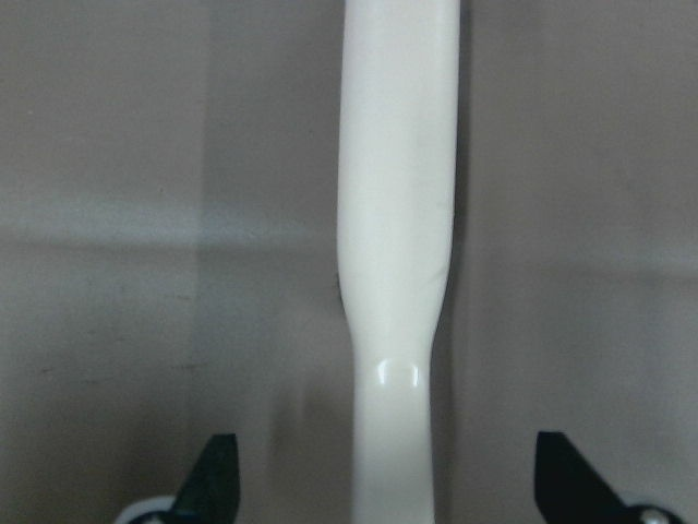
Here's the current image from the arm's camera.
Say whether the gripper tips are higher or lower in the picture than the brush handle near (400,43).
lower
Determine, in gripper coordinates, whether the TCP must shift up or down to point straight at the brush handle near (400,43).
up
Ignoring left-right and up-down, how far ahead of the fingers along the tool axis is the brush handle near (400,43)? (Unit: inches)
0.7 inches
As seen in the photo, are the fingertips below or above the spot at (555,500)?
above
